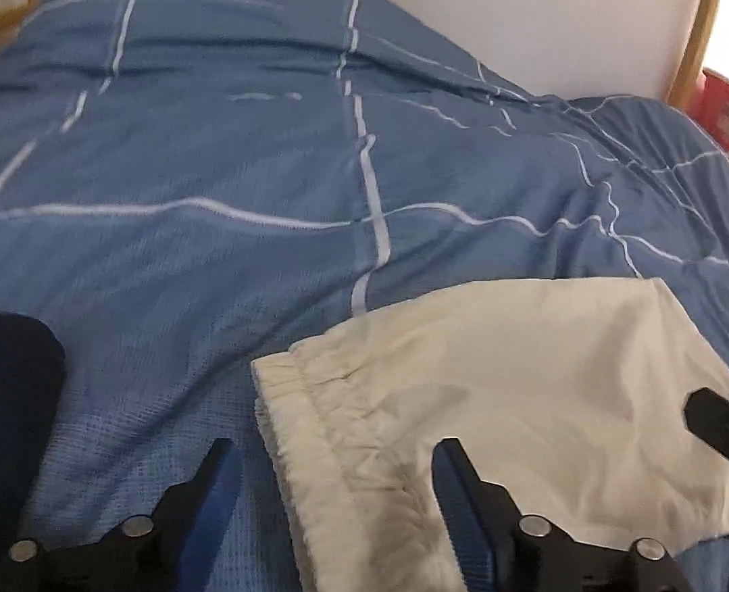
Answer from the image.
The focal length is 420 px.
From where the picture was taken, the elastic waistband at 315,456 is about 13.4 cm away.
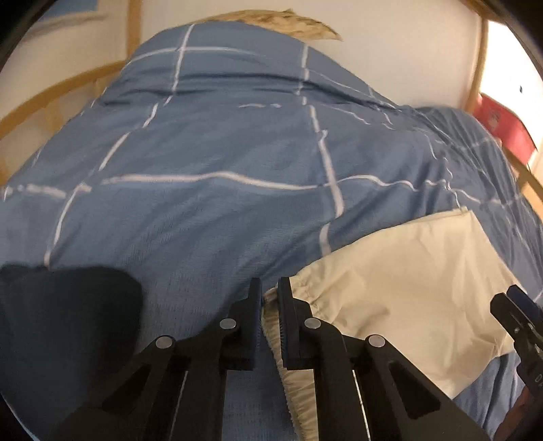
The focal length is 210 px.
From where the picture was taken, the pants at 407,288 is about 15.0 cm away.
